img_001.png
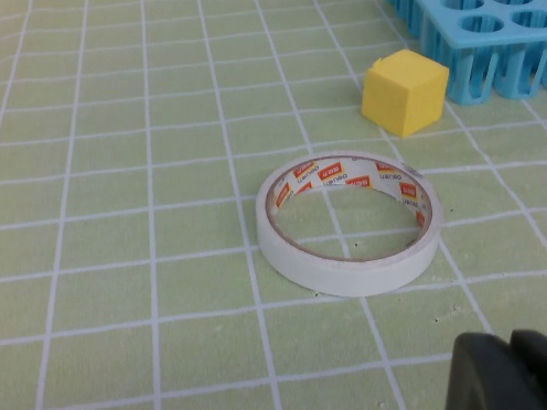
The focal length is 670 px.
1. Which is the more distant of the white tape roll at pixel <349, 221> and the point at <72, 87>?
The point at <72, 87>.
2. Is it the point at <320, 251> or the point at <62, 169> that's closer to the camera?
The point at <320, 251>.
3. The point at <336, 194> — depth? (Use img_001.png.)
40.1 cm.
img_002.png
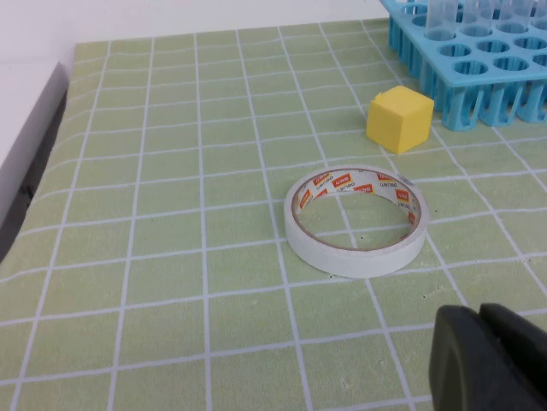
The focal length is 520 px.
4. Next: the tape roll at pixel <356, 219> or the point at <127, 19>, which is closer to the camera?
The tape roll at pixel <356, 219>.
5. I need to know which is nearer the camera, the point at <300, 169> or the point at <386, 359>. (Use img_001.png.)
The point at <386, 359>.
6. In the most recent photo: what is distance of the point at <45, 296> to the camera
33.2 cm.
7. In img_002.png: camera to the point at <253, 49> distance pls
62.8 cm.
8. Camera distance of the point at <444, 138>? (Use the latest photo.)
46.0 cm.
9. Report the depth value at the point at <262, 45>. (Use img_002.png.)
63.8 cm.
